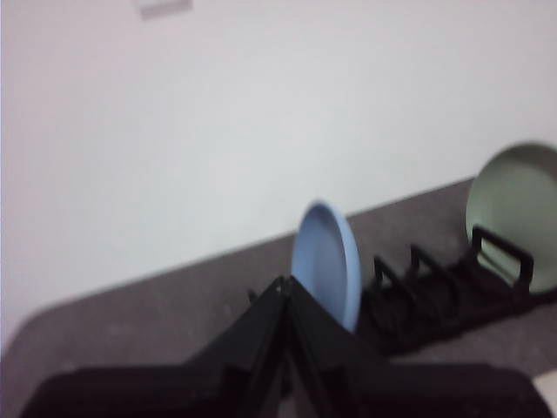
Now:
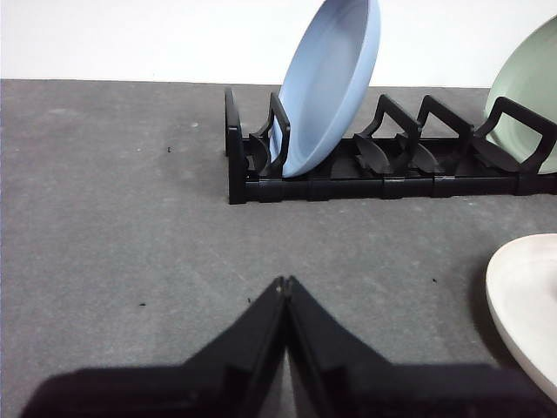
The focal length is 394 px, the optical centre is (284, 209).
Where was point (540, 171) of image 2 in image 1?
[530, 291]
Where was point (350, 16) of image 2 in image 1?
[330, 218]
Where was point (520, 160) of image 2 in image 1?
[510, 285]
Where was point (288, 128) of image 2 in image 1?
hidden
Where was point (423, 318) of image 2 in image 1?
out of view
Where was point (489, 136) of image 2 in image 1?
[480, 255]
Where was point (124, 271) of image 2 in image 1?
out of view
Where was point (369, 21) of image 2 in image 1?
[346, 247]
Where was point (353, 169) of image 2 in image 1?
[373, 329]
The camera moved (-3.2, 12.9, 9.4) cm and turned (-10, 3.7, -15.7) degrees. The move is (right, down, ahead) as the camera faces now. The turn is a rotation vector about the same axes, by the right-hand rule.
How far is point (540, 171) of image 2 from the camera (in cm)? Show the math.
Same point in image 1: (530, 291)
Lens distortion: small
Corrected for the turn = (530, 291) rotated by (10, -3.7, 15.7) degrees = (469, 276)
Parallax in y = 276 − 171 = 105 px
Pixels from centre = 276 − 209 = 67 px
Depth = (focal length × move down − pixels from centre × move ahead) ÷ parallax = (394 × 12.9 − 67 × 9.4) ÷ 105 = (5082.6 − 629.8) ÷ 105 = 4452.8 ÷ 105 = 42.4 cm
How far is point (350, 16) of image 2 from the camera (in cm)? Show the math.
Same point in image 1: (330, 218)
Lens distortion: small
Corrected for the turn = (330, 218) rotated by (10, -3.7, 15.7) degrees = (310, 159)
Parallax in y = 159 − 16 = 143 px
Pixels from centre = 159 − 209 = -50 px
Depth = (focal length × move down − pixels from centre × move ahead) ÷ parallax = (394 × 12.9 − (-50) × 9.4) ÷ 143 = (5082.6 − (-470)) ÷ 143 = 5552.6 ÷ 143 = 38.8 cm
